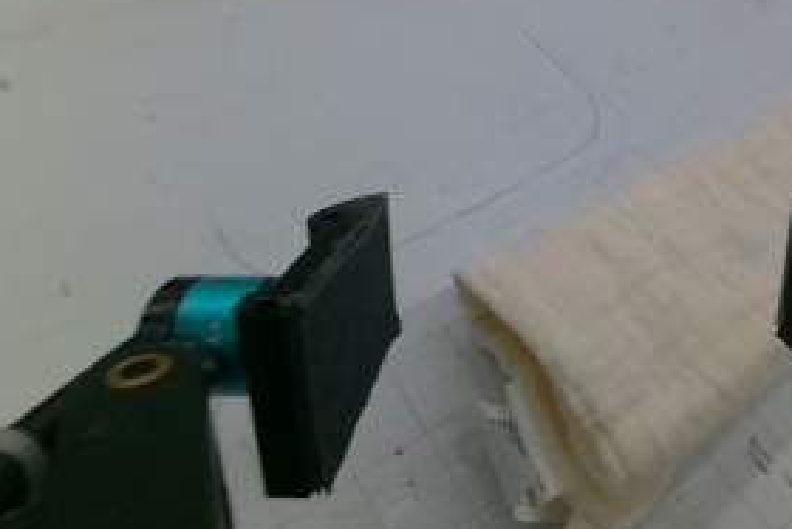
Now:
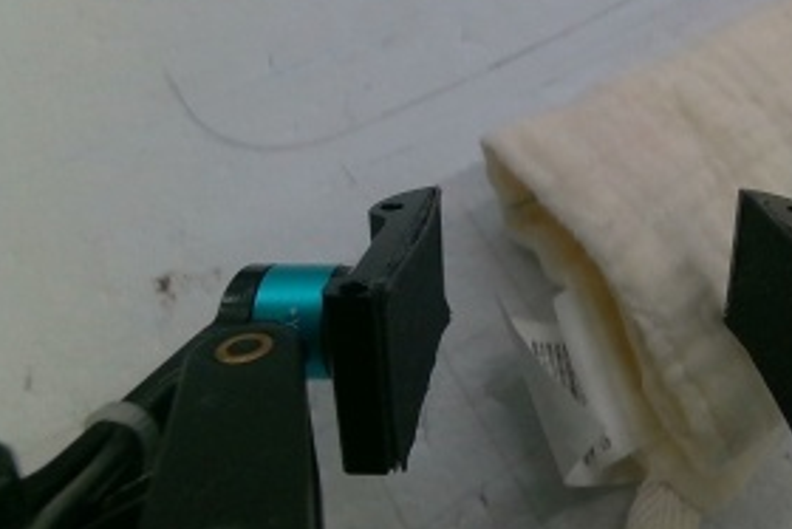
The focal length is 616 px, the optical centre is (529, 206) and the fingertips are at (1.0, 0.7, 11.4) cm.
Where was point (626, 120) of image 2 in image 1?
[554, 253]
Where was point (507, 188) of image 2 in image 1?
[472, 305]
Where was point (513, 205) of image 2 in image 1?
[476, 318]
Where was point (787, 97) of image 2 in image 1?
[670, 234]
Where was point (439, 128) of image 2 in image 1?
[420, 262]
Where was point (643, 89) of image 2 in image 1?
[566, 231]
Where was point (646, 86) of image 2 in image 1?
[568, 229]
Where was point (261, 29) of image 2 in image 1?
[286, 188]
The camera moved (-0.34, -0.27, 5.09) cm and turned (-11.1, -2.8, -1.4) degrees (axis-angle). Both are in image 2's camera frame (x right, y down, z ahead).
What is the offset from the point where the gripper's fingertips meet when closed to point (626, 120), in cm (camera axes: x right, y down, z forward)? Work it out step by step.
Same point in image 1: (554, 253)
Lens distortion: small
Without the rotation = (554, 253) rotated by (11.1, 2.8, 1.4) degrees = (585, 134)
Shift in x = 585 - 626 = -41 px
Pixels from centre = 585 - 529 = 56 px
Depth = (focal length × move right - pixels from centre × move ahead) / shift = (616 × (-0.34) - 56 × 5.09) / (-41) = (-209.44 - 285.04) / (-41) = -494.48 / (-41) = 12.1 cm
Right of the camera = (x - centre x) × depth / focal length = (626 - 529) × 12.1 / 616 = 1.9 cm
Down from the camera = (y - centre y) × depth / focal length = (120 - 206) × 12.1 / 616 = -1.7 cm
Offset = (right, down, depth) - fingertips = (1.9, -1.7, 12.1) - (1.0, 0.7, 11.4) = (0.9, -2.4, 0.7) cm
Between the fingers? no
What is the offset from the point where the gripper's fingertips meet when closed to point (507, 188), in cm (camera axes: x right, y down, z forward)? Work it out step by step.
Same point in image 1: (472, 305)
Lens distortion: small
Without the rotation = (472, 305) rotated by (11.1, 2.8, 1.4) degrees = (502, 184)
Shift in x = 502 - 507 = -5 px, too small to triangulate
Depth by eye ≈ 12.1 cm
Right of the camera = (x - centre x) × depth / focal length = (507 - 529) × 12.1 / 616 = -0.4 cm
Down from the camera = (y - centre y) × depth / focal length = (188 - 206) × 12.1 / 616 = -0.4 cm
Offset = (right, down, depth) - fingertips = (-0.4, -0.4, 12.1) - (1.0, 0.7, 11.4) = (-1.4, -1.1, 0.7) cm
Between the fingers? maybe
